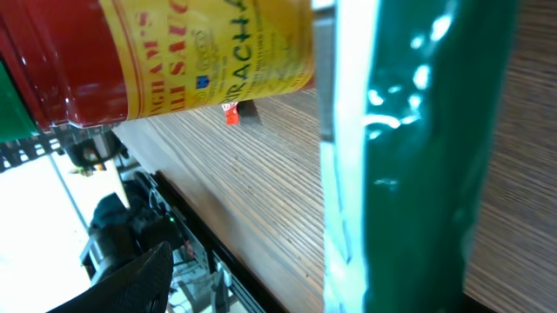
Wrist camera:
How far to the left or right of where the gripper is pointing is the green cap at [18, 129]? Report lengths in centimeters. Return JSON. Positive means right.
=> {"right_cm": -6.5}
